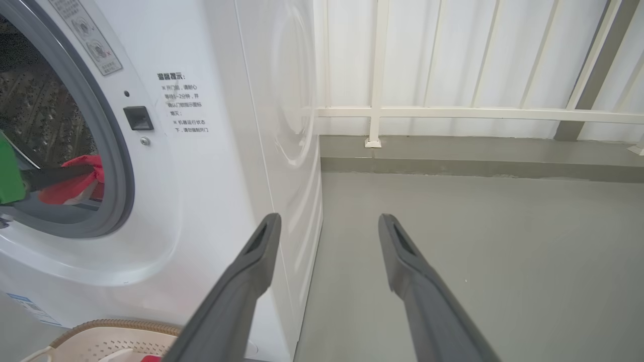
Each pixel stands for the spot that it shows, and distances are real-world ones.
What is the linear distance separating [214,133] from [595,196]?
52.44 inches

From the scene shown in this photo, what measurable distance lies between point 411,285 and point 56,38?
0.33 m

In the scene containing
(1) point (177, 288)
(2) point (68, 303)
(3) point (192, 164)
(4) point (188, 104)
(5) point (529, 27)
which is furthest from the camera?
(5) point (529, 27)

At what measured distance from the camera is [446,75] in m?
1.05

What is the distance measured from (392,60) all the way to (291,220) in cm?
98.2

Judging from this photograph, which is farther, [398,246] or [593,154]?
[593,154]

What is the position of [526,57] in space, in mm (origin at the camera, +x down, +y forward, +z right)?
(-585, 959, 835)

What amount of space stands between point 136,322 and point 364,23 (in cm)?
120.3

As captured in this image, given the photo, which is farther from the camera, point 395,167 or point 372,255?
point 395,167

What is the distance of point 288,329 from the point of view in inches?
16.63

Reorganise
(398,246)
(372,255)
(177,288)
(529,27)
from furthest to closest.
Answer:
(529,27)
(372,255)
(177,288)
(398,246)

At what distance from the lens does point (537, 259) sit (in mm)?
670

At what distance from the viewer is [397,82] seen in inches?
43.19

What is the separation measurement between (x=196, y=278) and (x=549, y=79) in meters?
1.48

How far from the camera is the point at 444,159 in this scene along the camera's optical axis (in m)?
1.04

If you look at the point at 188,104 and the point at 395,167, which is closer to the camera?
the point at 188,104

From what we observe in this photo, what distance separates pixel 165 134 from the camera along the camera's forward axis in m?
0.21

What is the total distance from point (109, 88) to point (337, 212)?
2.368 ft

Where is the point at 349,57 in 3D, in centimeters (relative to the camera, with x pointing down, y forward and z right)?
(-62.8, 106.3, 12.4)

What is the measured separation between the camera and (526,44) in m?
0.93

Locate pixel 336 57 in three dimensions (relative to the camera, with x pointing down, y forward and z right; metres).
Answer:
(-0.632, 1.071, 0.068)

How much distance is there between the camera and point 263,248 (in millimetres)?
86

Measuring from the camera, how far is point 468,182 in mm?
1018
